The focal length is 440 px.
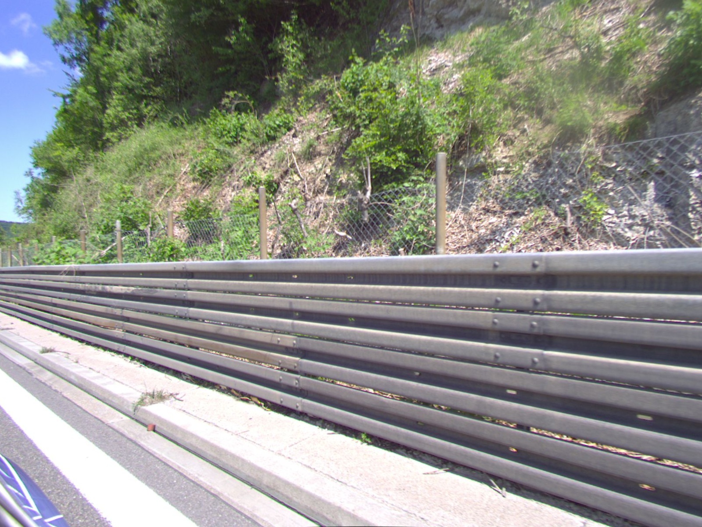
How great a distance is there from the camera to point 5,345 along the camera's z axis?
28.9ft

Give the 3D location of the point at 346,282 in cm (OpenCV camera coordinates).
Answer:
(-3, 14, 329)

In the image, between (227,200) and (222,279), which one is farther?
(227,200)

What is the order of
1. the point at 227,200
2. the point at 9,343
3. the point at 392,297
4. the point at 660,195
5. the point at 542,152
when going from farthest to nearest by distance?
the point at 227,200
the point at 9,343
the point at 542,152
the point at 660,195
the point at 392,297

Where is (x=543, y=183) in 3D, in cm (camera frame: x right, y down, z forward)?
(253, -102, 565)

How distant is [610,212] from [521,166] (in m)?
1.39

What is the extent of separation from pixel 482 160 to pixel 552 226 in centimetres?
159

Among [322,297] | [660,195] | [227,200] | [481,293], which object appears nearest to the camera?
[481,293]

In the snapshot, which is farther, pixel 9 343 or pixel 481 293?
pixel 9 343

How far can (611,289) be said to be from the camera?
6.69 feet

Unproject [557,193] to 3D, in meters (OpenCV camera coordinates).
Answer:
(2.64, -0.87, 5.49)

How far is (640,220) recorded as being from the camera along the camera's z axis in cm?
473

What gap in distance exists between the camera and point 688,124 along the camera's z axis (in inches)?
176

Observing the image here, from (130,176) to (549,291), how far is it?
16956 mm

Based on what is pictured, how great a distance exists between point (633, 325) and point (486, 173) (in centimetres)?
495

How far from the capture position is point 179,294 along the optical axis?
16.7 ft

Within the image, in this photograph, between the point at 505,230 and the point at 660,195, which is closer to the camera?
the point at 660,195

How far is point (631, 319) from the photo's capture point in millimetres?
1986

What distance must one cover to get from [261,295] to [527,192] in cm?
380

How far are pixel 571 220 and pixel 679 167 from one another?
3.91 feet

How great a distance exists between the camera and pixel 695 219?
4246 mm

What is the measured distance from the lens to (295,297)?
3643 mm

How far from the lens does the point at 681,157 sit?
14.9 feet
